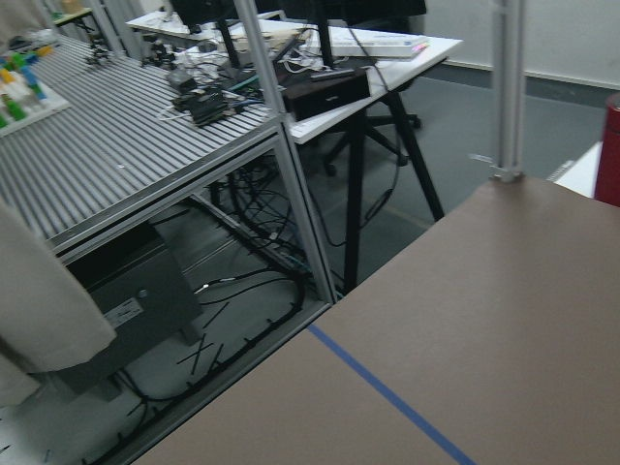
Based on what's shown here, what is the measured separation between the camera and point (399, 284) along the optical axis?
55.9 cm

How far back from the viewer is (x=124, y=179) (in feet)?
3.301

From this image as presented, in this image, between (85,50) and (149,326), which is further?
(85,50)

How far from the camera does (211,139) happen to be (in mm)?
1066

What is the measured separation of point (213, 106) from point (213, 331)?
77.3 centimetres

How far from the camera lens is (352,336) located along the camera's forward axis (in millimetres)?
517

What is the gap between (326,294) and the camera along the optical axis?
1471mm

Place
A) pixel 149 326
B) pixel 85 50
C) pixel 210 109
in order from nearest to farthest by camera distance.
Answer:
1. pixel 210 109
2. pixel 149 326
3. pixel 85 50

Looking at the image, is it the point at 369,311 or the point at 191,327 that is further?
the point at 191,327

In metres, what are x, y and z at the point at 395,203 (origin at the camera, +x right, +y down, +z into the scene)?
(0.390, -0.139, 2.049)

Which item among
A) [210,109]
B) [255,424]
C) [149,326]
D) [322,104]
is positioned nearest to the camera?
[255,424]

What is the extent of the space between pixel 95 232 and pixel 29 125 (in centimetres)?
77.8

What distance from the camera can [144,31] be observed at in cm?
267.6

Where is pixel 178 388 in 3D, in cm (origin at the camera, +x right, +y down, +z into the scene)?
(-40.2, 47.3, 137.6)

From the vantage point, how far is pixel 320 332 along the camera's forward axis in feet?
1.737

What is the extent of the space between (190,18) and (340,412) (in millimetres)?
1673

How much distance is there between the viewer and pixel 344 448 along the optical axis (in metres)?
0.425

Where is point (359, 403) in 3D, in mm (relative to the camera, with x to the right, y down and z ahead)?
(50, 171, 455)

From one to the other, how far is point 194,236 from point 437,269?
154.5 cm

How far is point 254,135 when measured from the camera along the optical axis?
3.511ft

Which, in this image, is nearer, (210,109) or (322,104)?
(210,109)

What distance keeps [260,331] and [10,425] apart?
0.833m

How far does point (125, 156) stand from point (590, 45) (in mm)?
2220
